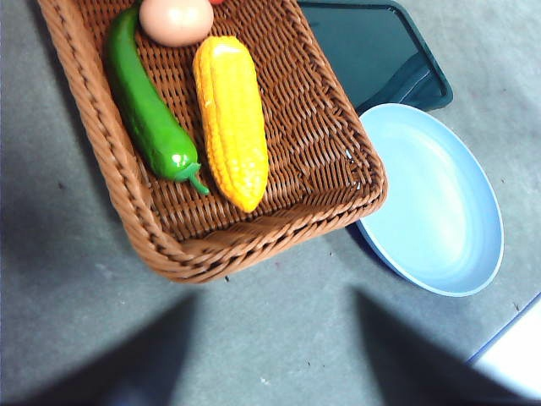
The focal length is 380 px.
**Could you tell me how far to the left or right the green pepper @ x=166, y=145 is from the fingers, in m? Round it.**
left: 0.07m

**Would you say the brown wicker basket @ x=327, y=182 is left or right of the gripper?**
right

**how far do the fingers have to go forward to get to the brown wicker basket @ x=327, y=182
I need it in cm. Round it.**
20cm

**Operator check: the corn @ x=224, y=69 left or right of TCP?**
left

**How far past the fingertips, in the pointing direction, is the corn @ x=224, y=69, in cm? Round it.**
19cm

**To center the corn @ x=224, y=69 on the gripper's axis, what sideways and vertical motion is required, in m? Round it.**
left: 0.04m, up: 0.06m

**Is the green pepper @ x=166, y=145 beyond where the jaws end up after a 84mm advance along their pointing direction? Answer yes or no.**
yes

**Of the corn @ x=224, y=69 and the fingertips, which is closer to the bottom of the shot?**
the fingertips

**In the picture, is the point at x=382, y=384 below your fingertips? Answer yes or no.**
yes

